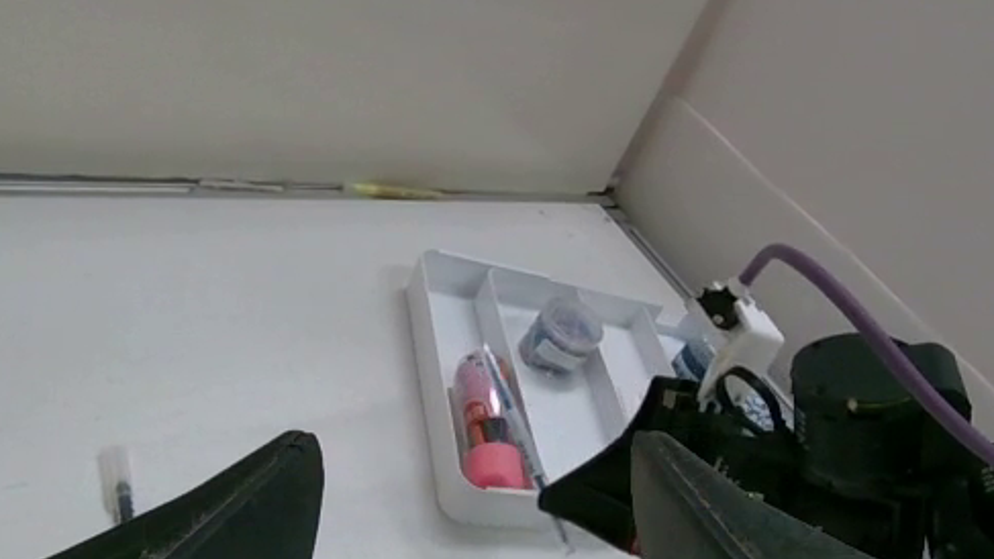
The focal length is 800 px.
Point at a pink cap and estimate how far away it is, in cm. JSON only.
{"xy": [492, 464], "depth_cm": 56.9}
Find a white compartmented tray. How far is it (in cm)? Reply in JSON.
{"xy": [470, 305], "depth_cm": 75.3}
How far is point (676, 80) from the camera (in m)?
0.996
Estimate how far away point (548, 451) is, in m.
0.655
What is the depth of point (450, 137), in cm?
86.6
